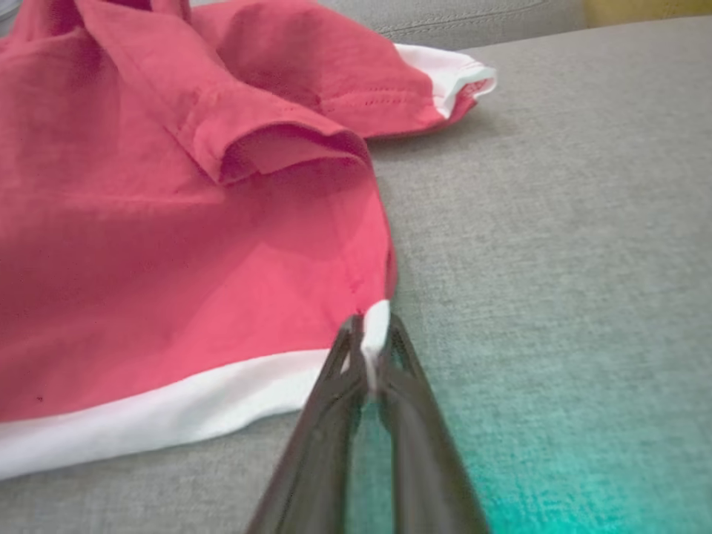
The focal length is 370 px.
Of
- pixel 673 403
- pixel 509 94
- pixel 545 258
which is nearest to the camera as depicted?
pixel 673 403

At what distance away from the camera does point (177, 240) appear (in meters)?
0.12

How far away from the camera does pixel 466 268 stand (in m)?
0.12

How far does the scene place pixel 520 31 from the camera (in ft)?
1.15

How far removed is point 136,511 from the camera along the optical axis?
8.7cm

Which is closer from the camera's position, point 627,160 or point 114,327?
point 114,327

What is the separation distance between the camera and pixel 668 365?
0.290 ft

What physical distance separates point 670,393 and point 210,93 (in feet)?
0.50

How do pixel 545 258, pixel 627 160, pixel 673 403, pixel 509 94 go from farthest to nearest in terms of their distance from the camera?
pixel 509 94 > pixel 627 160 > pixel 545 258 > pixel 673 403

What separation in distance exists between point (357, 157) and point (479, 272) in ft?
0.19

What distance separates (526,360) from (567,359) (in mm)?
11

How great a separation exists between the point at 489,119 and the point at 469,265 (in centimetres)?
8.6

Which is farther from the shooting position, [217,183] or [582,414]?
[217,183]

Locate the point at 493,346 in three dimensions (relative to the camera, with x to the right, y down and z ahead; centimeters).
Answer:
(3.8, 2.2, 9.9)

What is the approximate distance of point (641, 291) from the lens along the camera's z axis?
10.2cm

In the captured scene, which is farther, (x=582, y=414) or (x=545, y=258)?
(x=545, y=258)

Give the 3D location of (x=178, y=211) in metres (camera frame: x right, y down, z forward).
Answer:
(-0.057, -0.017, 0.120)

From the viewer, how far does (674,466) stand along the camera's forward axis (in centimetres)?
7.5

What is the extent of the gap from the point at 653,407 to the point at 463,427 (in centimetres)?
4.7

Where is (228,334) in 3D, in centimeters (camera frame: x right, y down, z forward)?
(-3.8, 2.0, 10.9)

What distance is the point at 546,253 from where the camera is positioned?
4.53 inches

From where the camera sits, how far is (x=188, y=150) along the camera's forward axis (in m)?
0.12

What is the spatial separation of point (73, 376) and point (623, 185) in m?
0.19
